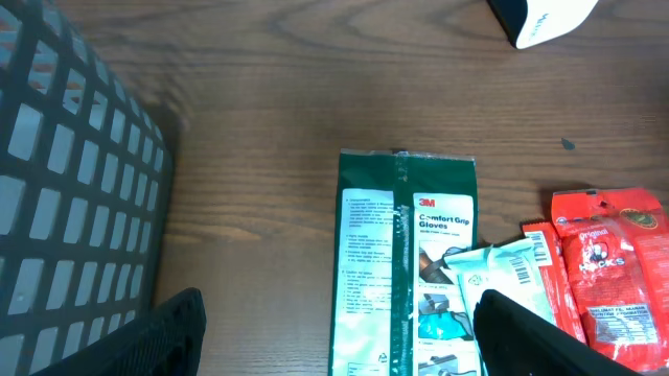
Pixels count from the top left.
Would you need to slide right to line up with the green packet at (408,207)?
[a] No
[b] Yes
-> [b] Yes
How far is the green packet at (408,207) from me, looking through this camera?
[a] 13in
[b] 18in
[c] 9in
[d] 26in
-> [a] 13in
